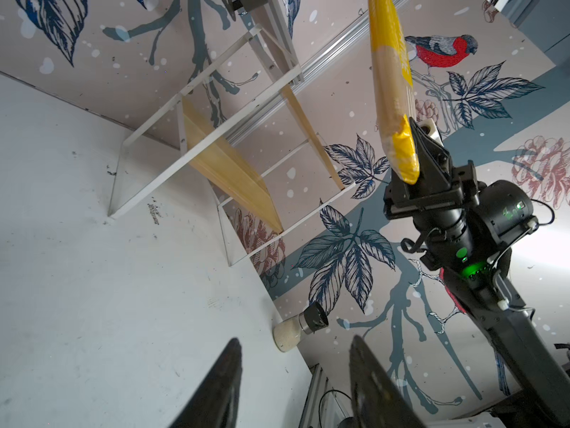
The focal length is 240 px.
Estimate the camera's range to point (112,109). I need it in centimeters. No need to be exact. It's roughly 54 centimeters from the lens.
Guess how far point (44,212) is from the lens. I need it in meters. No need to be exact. 0.31 meters from the camera.
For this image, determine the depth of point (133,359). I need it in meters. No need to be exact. 0.30 meters, roughly.
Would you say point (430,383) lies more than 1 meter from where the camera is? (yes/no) No.
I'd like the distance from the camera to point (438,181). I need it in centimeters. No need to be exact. It's about 25 centimeters away.
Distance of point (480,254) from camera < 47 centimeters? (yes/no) Yes.
